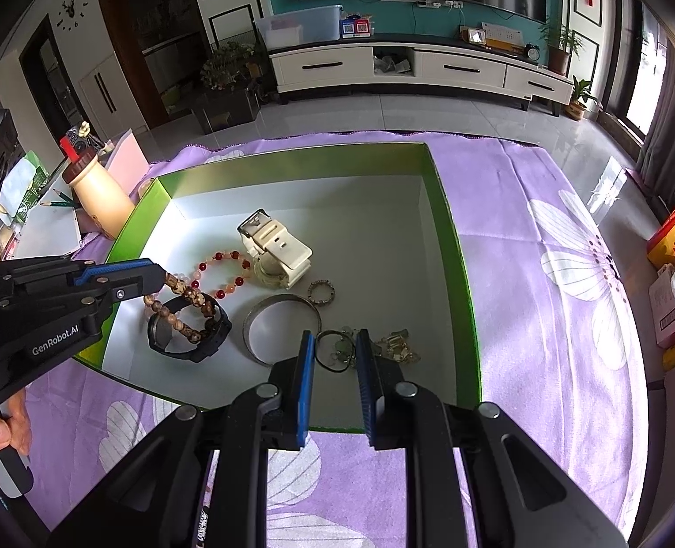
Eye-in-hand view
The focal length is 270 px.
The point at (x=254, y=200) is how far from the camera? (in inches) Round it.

~10 inches.

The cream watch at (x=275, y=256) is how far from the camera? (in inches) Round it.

~7 inches.

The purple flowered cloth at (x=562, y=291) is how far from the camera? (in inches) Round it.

~7 inches.

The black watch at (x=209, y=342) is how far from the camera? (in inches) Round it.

~7 inches.

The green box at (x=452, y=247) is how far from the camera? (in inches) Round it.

~6 inches.

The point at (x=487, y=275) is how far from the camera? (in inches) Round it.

~8 inches.

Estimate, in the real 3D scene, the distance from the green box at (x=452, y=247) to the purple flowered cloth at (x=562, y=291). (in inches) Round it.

~6 inches.

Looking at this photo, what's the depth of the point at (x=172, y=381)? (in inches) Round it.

~7 inches.

